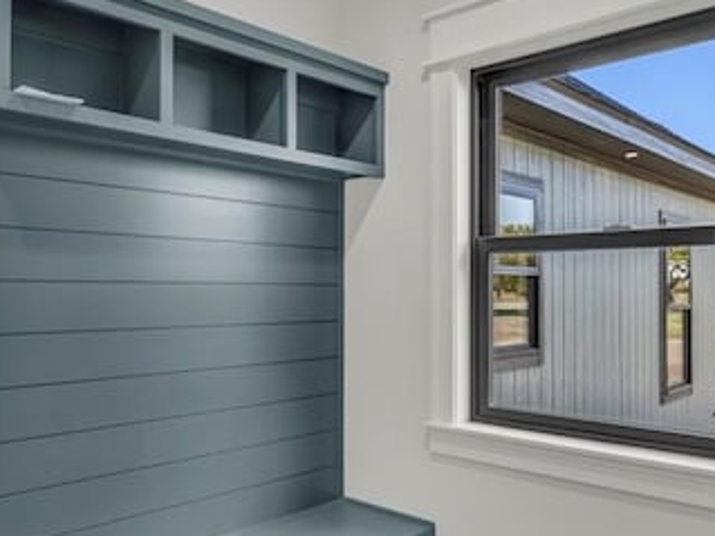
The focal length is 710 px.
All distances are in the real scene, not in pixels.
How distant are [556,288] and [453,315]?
0.33m

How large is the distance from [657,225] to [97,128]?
5.25ft

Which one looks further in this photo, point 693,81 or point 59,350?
point 693,81

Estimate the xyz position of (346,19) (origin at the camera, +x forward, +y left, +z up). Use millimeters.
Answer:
(2784, 59, 947)

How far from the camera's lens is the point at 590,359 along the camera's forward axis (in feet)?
7.90

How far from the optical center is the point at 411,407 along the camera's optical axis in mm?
2573

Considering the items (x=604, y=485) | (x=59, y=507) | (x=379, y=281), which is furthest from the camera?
(x=379, y=281)

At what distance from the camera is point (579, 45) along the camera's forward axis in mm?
2334

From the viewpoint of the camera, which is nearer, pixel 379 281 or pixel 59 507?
pixel 59 507

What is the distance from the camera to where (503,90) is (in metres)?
2.55

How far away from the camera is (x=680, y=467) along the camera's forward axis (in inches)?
80.9

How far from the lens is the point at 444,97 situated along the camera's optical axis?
2.50m

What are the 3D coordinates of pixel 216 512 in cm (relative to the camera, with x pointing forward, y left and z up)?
(225, 46, -79)

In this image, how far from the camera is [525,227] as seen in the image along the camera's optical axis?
251cm

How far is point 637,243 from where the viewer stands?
7.32 ft

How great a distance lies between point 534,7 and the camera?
233 cm

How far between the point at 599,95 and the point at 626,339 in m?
0.76

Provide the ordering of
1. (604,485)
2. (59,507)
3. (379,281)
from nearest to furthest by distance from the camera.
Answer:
1. (59,507)
2. (604,485)
3. (379,281)

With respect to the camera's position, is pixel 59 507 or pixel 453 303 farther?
pixel 453 303

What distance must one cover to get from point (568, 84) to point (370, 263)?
863mm

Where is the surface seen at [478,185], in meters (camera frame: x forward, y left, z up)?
(2.54, -0.39, 0.28)

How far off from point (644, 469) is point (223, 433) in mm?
1214

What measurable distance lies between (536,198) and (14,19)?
1701mm
